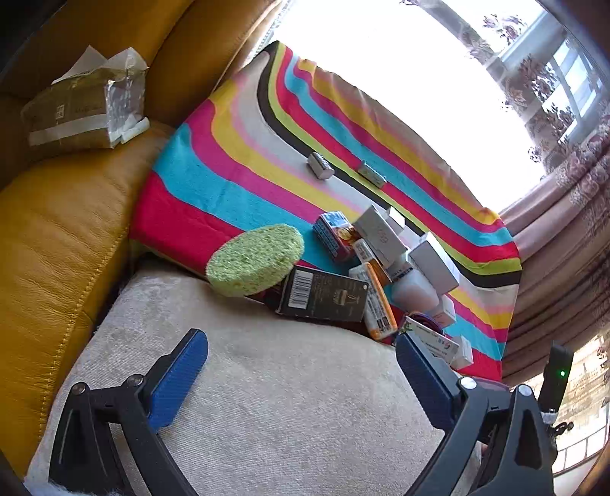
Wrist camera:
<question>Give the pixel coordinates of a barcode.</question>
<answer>x=300, y=290</answer>
